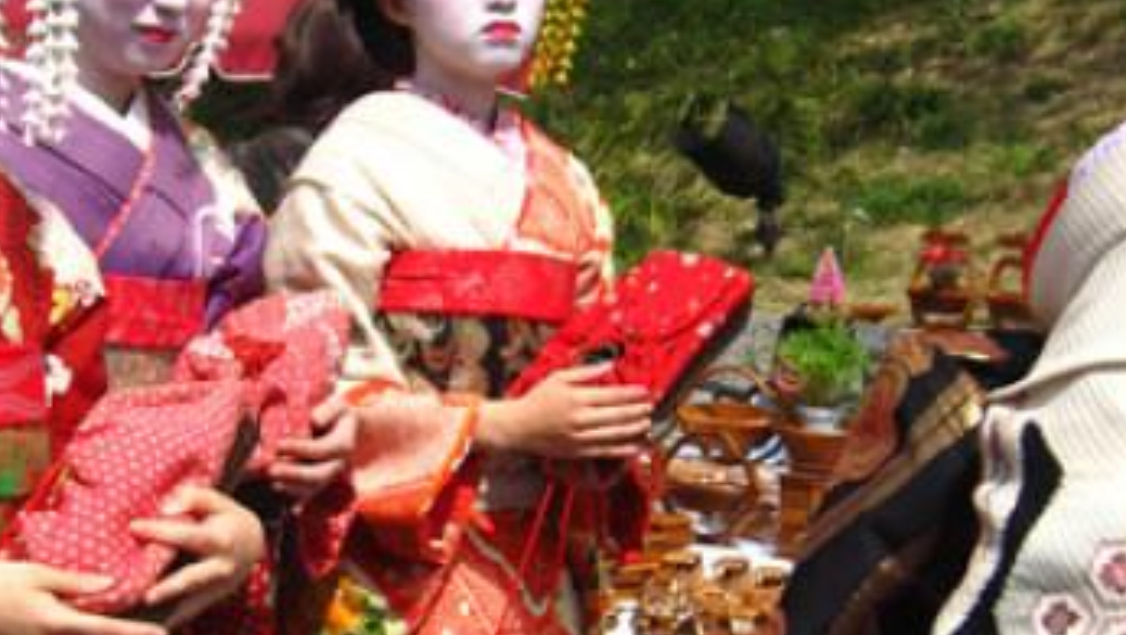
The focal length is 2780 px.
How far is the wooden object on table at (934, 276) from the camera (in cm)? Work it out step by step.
Edges: (939, 226), (938, 325)
Real span ≈ 18.0 cm
Span in pixels = √((939 - 938)² + (325 - 226)²) = 99 px
Depth = focal length · real span / span in pixels = 2780 · 18.0 / 99 = 505.5 cm
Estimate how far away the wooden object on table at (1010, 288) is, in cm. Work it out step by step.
Edges: (1007, 235), (1007, 330)
Real span ≈ 17.6 cm
Span in pixels = 330 - 235 = 95 px
Depth = focal length · real span / span in pixels = 2780 · 17.6 / 95 = 515.0 cm
